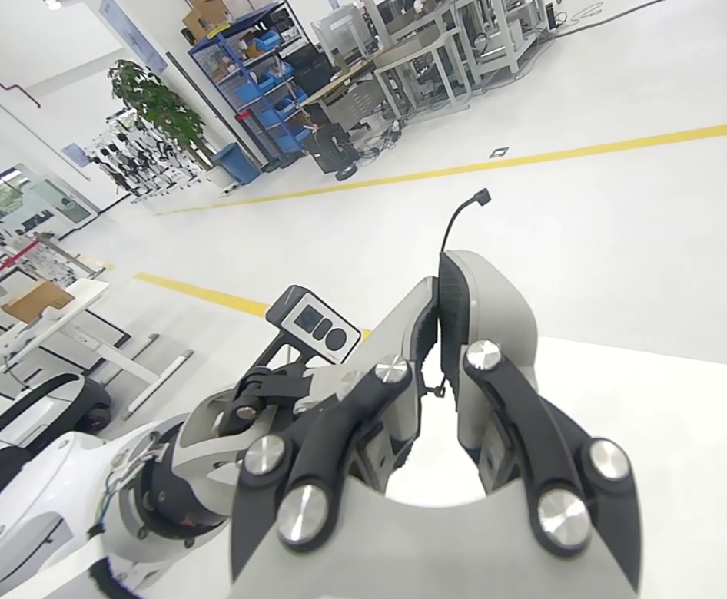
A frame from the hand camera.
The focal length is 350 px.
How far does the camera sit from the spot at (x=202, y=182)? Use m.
Close to 6.25 metres.
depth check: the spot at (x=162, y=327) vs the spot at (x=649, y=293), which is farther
The spot at (x=162, y=327), it's more distant.
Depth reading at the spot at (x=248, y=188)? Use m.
Estimated at 5.24 metres.
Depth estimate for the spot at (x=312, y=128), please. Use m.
4.11 metres or so.
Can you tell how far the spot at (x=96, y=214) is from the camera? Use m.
Depth: 6.91 metres.
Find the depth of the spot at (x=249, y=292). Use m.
Somewhere near 2.84 metres.
